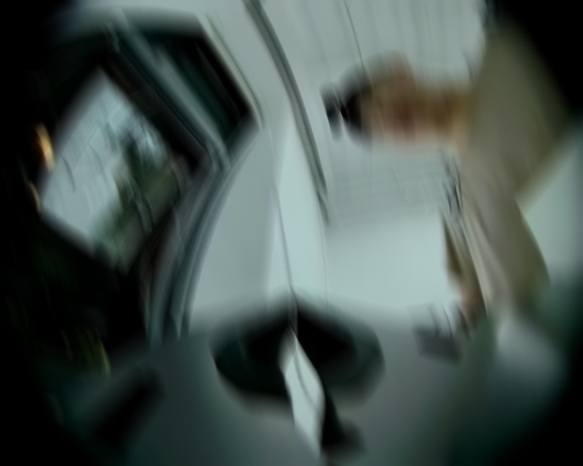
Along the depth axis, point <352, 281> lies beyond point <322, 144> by 0.3 metres.
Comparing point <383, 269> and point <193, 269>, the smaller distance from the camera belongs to point <193, 269>.
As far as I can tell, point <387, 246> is 1.6 metres from the camera.
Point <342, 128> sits 1.2 metres from the camera.
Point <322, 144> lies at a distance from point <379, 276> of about 1.6 metres.
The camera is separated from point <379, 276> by 1.5 metres.
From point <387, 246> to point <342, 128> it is 1.5 metres.
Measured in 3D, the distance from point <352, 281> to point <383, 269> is 0.4 metres.
